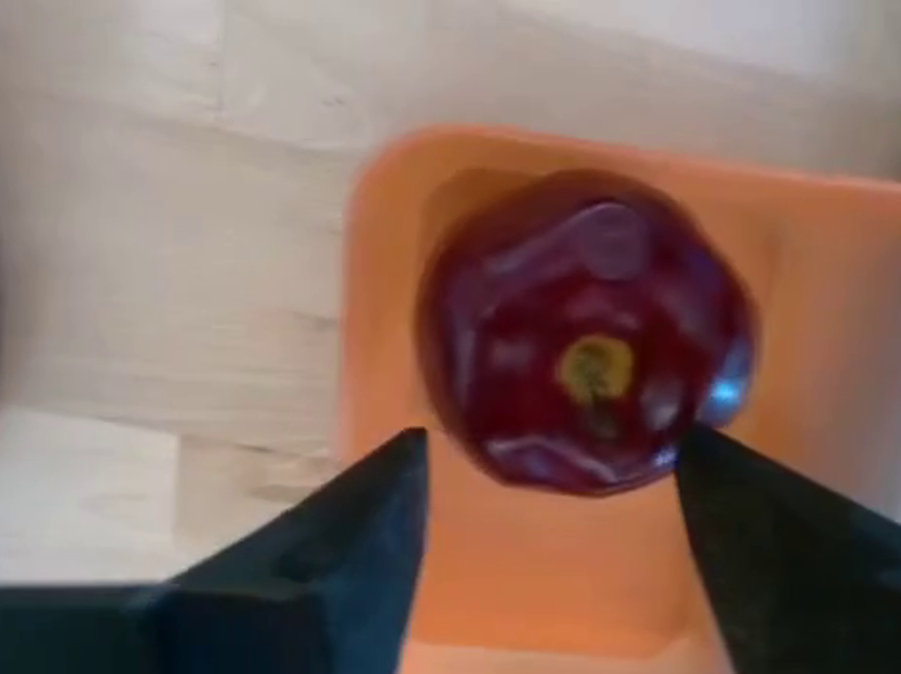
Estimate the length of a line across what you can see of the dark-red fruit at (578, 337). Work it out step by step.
Real size ≈ 5.9 cm
Endpoints: (452, 431), (707, 243)
Size in pixels = √((707 − 452)² + (431 − 243)²) = 317 px
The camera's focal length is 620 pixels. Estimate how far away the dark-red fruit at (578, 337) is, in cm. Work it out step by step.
Distance from the camera = focal length × real size / size in pixels = 620 × 5.9 / 317 = 11.5 cm
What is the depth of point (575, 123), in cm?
17.2
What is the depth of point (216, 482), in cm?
20.6
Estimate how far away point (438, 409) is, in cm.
12.5
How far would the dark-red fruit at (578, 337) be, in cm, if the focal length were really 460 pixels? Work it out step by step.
Distance from the camera = focal length × real size / size in pixels = 460 × 5.9 / 317 = 8.6 cm
